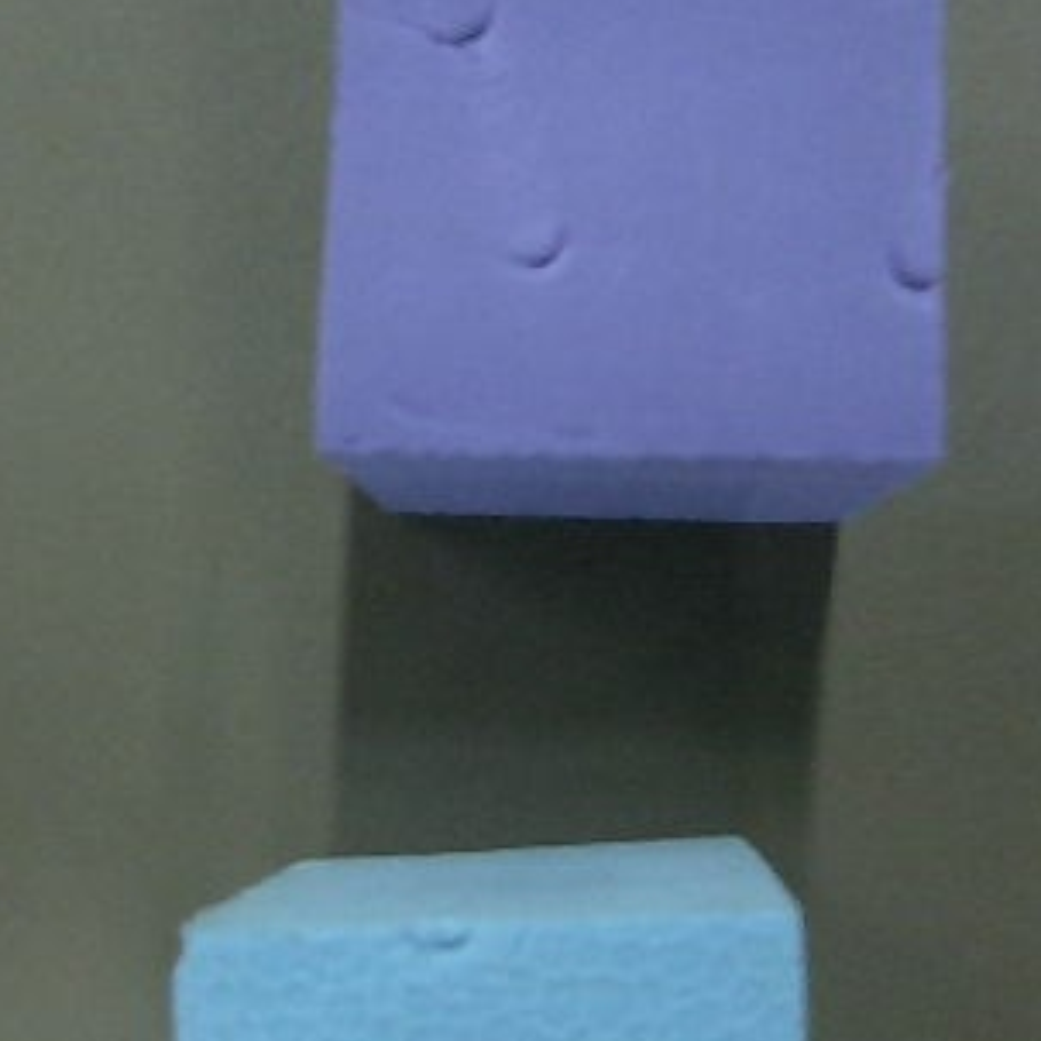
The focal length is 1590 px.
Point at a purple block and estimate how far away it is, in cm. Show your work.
Pixel: (633, 252)
Opposite edges: (331, 195), (943, 195)
Size in pixels = 943 - 331 = 612 px
True size: about 6.0 cm
Depth = focal length * true size / size in pixels = 1590 * 6.0 / 612 = 15.6 cm
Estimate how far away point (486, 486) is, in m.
0.18
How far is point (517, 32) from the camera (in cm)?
15.9
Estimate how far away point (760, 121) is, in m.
0.16
